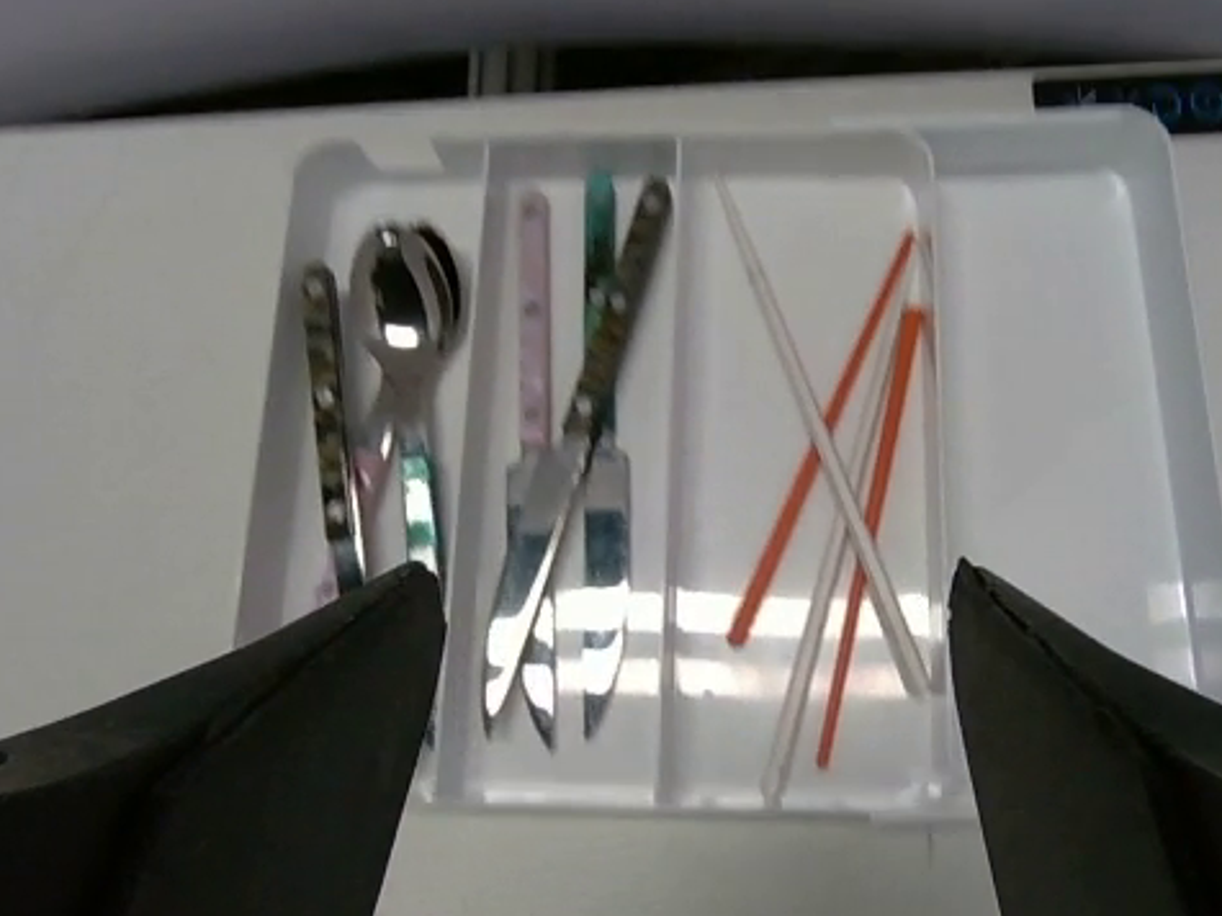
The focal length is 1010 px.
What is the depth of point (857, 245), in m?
0.43
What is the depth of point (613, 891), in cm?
37.7
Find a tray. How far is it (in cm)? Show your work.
Position in the image: (1053, 461)
Edges: (256, 493), (1212, 459)
Size in the image = √((1212 - 256)² + (493 - 459)²) = 957 px
Physical size ≈ 37.7 cm
Depth = focal length × physical size / size in the image = 1010 × 37.7 / 957 = 39.8 cm
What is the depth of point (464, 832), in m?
0.38
